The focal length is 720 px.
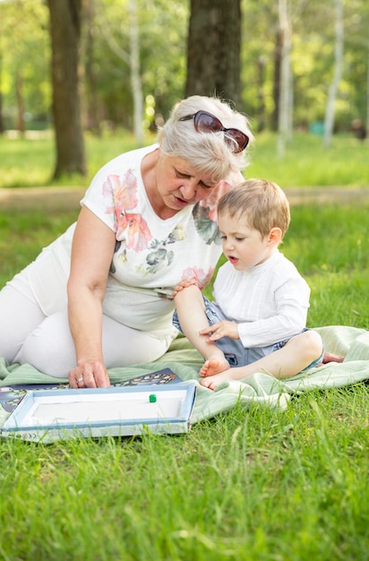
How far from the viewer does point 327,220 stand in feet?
21.0

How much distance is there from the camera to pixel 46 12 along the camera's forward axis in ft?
60.2

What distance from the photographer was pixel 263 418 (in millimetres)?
2455

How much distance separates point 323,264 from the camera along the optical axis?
4949 millimetres

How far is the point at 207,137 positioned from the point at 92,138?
25082 millimetres

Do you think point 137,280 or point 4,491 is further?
point 137,280

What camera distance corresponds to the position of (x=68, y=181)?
390 inches

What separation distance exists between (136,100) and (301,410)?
64.6 feet

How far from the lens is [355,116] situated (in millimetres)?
46375

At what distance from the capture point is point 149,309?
3.36 m

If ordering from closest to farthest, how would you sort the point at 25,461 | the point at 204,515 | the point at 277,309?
1. the point at 204,515
2. the point at 25,461
3. the point at 277,309

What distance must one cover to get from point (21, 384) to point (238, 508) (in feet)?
5.10

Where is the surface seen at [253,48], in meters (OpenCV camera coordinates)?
(2.95, -9.97, 31.00)

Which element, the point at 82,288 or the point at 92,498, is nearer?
the point at 92,498

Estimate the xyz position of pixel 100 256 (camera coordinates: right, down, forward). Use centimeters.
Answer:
(-36, -10, 310)

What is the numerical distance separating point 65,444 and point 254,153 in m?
1.75

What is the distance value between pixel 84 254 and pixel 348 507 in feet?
5.51

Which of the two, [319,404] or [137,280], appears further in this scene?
[137,280]

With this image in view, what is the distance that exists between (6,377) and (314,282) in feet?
7.16

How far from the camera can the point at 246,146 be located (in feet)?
9.89

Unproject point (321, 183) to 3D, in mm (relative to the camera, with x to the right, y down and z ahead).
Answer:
(1863, -1317, 9750)

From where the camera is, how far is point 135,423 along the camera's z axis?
7.82ft

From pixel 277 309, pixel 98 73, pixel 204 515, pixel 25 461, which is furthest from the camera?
pixel 98 73
